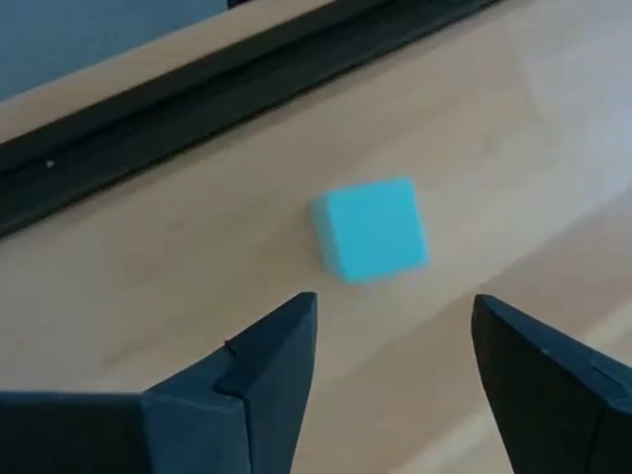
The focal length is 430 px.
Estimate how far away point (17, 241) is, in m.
0.131
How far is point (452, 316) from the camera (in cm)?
17.4
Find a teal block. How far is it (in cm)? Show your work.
Pixel: (369, 223)
Edges: (359, 184), (380, 276)
Size in pixels = √((380 − 359)² + (276 − 184)²) = 94 px
Actual size ≈ 3.1 cm
Depth = focal length × actual size ÷ size in pixels = 430 × 3.1 ÷ 94 = 14.2 cm
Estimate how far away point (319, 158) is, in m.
0.157
